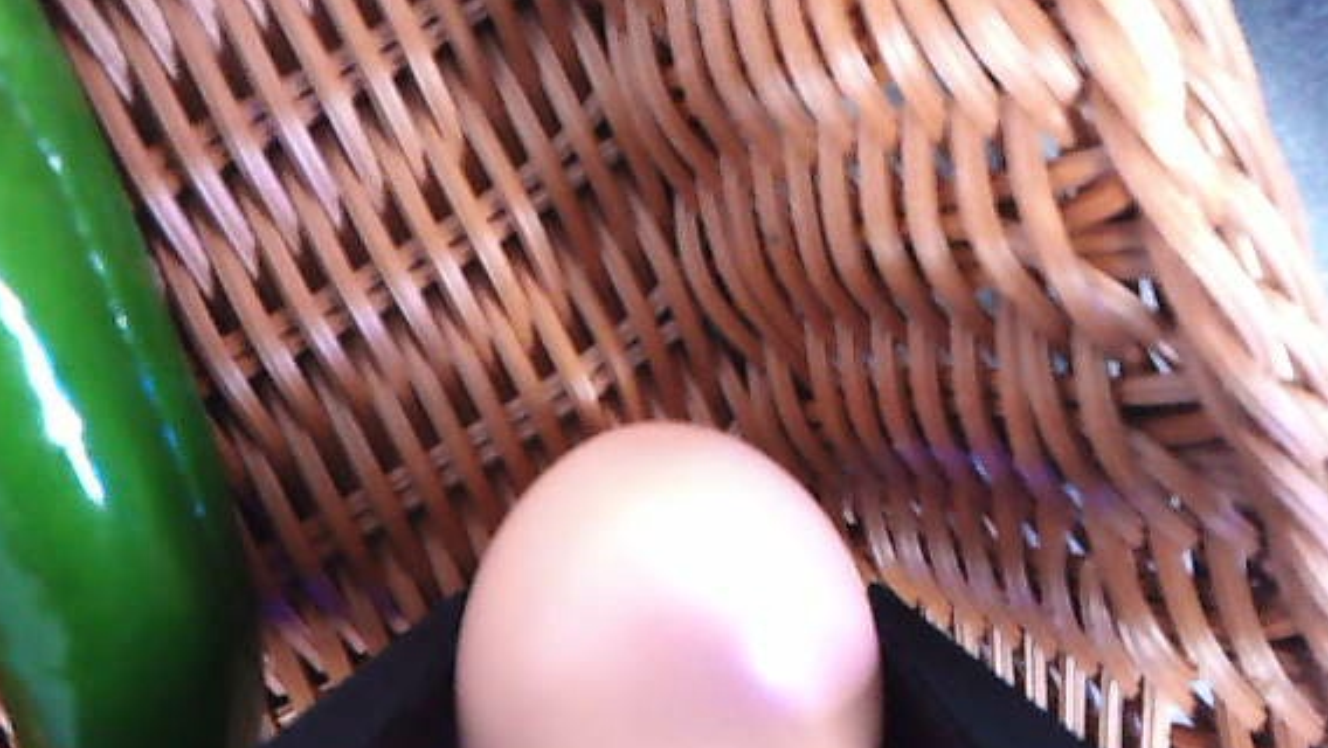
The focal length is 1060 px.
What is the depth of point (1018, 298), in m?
0.10
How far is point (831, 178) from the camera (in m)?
0.10
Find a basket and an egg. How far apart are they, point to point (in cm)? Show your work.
Basket: pixel (833, 134), depth: about 10.2 cm
Egg: pixel (667, 653), depth: about 8.6 cm
Gap across the image: about 4.8 cm
Depth gap = 10.2 - 8.6 = 1.6 cm
Total distance = sqrt(gap across the image^2 + depth gap^2) = sqrt(4.8^2 + 1.6^2) = 5.1 cm
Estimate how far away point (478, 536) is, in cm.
13.0
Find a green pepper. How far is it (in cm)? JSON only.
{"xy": [71, 496], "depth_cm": 9.2}
